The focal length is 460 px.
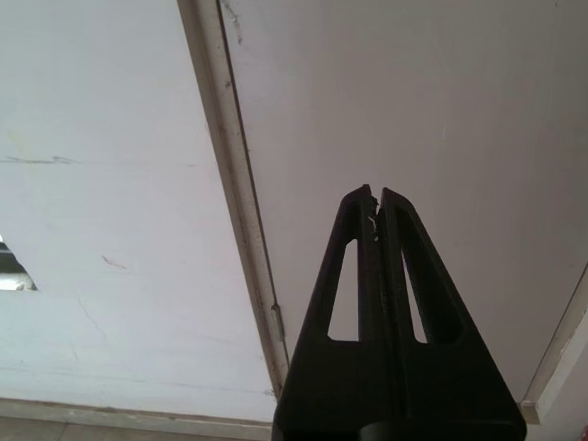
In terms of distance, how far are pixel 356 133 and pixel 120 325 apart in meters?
0.62

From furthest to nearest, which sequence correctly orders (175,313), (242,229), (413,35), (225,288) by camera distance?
(175,313), (225,288), (242,229), (413,35)

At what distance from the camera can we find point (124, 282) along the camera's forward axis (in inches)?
32.46

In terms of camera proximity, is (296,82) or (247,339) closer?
(296,82)

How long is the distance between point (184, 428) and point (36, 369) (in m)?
0.37

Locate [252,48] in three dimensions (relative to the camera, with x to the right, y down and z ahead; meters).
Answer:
(-0.046, -0.198, 0.538)

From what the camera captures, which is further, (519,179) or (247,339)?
(247,339)

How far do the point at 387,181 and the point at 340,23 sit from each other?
0.718ft

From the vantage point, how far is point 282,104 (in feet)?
1.90

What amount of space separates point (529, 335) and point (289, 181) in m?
0.52

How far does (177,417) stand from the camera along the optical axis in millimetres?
1159

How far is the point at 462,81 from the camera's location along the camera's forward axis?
51.6 cm

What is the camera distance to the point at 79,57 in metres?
0.55

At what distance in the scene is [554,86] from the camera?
50.0 cm

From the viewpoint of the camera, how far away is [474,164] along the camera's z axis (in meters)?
0.58

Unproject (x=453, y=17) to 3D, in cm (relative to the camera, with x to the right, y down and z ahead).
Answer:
(16.9, -21.4, 47.3)

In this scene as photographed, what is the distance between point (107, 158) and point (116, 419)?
0.83 m

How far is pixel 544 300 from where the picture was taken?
0.73 m

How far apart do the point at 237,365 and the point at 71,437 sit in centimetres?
58.7

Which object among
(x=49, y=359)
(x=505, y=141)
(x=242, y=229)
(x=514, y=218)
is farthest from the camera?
(x=49, y=359)

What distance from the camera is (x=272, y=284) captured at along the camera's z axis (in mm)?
814

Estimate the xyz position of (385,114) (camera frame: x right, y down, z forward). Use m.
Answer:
(0.114, -0.131, 0.561)

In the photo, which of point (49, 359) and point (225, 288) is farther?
point (49, 359)
